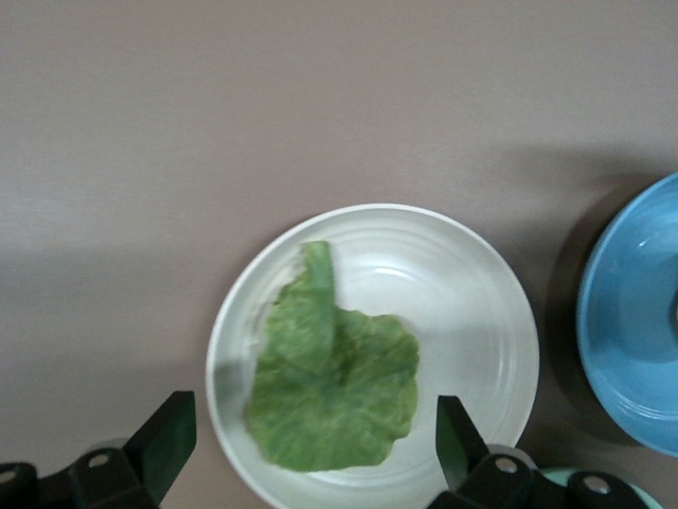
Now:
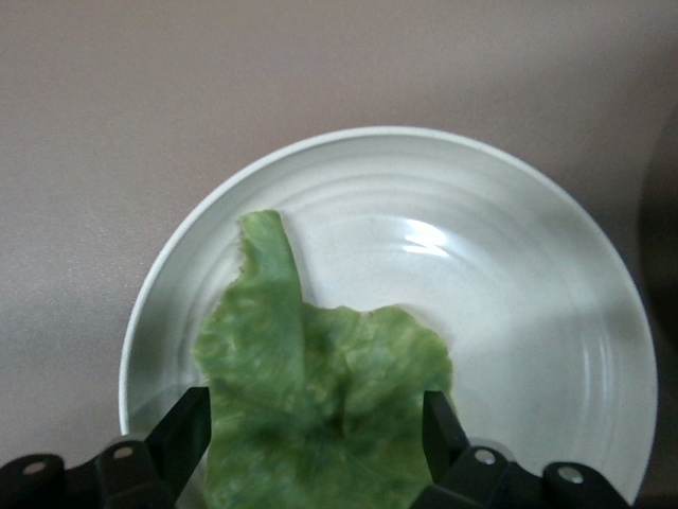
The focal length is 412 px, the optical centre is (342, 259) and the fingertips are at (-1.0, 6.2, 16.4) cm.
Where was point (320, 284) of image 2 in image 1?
[345, 293]
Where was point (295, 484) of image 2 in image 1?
[311, 418]
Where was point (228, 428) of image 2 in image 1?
[267, 380]
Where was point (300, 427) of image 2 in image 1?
[319, 384]
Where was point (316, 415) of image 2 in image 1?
[330, 378]
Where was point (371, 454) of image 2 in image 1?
[361, 407]
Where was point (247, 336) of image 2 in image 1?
[301, 321]
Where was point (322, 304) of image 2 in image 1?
[344, 307]
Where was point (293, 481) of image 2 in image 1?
[310, 417]
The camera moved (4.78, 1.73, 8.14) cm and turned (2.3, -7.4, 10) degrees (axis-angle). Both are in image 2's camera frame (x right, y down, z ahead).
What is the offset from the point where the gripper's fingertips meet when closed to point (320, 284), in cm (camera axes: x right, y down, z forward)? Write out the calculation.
Match in image 1: (345, 293)
Lens distortion: small
Without the rotation = (345, 293) rotated by (-2.3, 7.4, -10) degrees = (406, 304)
Parallax in x = 406 - 320 = 86 px
Pixels from centre = 406 - 342 = 64 px
Depth = (focal length × move right - pixels from centre × move ahead) / parallax = (412 × 4.78 - 64 × 8.14) / 86 = (1969.36 - 520.96) / 86 = 1448.4 / 86 = 16.8 cm
Right of the camera = (x - centre x) × depth / focal length = (320 - 342) × 16.8 / 412 = -0.9 cm
Down from the camera = (y - centre y) × depth / focal length = (284 - 259) × 16.8 / 412 = 1.0 cm
Offset = (right, down, depth) - fingertips = (-0.9, 1.0, 16.8) - (-1.0, 6.2, 16.4) = (0.1, -5.2, 0.4) cm
Is that point where the fingertips would close? no
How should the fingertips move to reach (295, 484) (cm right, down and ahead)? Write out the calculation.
Match in image 1: (311, 418)
Lens distortion: small
Without the rotation = (311, 418) rotated by (-2.3, 7.4, -10) degrees = (394, 436)
Parallax in x = 394 - 295 = 99 px
Pixels from centre = 394 - 342 = 52 px
Depth = (focal length × move right - pixels from centre × move ahead) / parallax = (412 × 4.78 - 52 × 8.14) / 99 = (1969.36 - 423.28) / 99 = 1546.08 / 99 = 15.6 cm
Right of the camera = (x - centre x) × depth / focal length = (295 - 342) × 15.6 / 412 = -1.8 cm
Down from the camera = (y - centre y) × depth / focal length = (484 - 259) × 15.6 / 412 = 8.5 cm
Offset = (right, down, depth) - fingertips = (-1.8, 8.5, 15.6) - (-1.0, 6.2, 16.4) = (-0.8, 2.3, -0.8) cm
Is that point where the fingertips would close? no
